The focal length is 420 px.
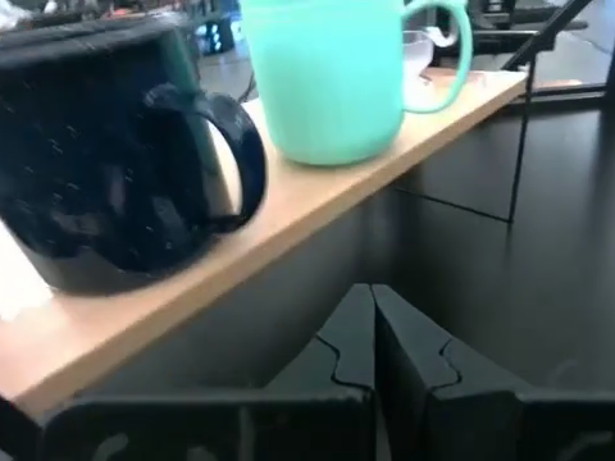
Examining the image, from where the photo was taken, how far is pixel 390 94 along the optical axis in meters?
0.218

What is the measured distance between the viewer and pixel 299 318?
0.342 meters

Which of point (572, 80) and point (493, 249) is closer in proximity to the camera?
point (493, 249)

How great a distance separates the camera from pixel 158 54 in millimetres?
138

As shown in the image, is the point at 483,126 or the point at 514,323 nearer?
the point at 514,323

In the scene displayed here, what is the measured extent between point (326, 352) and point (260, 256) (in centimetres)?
12.3

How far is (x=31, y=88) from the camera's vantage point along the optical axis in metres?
0.121

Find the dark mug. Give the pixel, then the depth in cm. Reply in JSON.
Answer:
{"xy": [89, 167], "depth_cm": 13.8}

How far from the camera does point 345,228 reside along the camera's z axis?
445 millimetres

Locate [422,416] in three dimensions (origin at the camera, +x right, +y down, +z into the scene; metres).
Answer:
(0.018, 0.029, 0.063)

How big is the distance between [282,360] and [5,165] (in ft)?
0.730

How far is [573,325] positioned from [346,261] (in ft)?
0.634

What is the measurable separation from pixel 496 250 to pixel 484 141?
0.263m

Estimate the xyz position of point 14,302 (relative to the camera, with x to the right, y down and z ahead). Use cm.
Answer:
(-11.8, 2.9, 17.3)

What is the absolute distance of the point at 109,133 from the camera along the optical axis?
13.6cm

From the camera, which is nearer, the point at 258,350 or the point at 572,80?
the point at 258,350

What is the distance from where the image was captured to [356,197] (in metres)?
0.225

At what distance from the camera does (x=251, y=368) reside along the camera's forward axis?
30.6 centimetres
